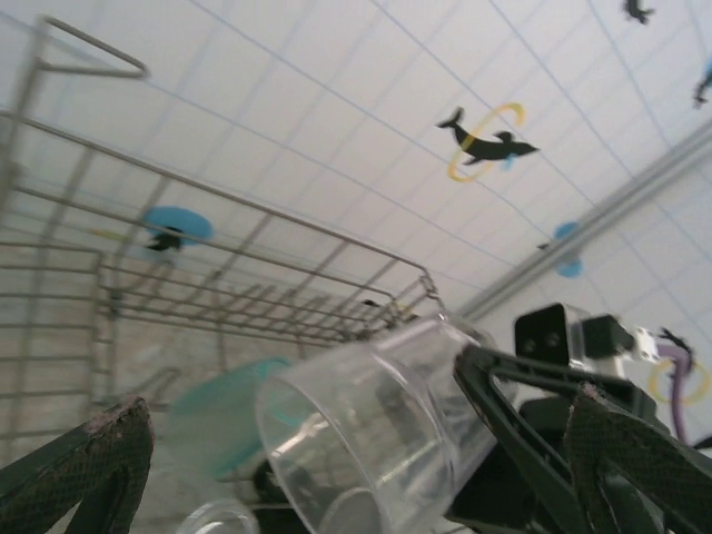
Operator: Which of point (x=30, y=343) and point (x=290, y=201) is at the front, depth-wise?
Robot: point (x=30, y=343)
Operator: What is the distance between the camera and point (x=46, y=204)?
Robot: 46.6 centimetres
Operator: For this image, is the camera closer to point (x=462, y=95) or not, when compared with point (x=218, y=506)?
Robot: no
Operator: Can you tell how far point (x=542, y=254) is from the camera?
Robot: 84.7 centimetres
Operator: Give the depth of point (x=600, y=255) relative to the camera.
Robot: 79.4 centimetres
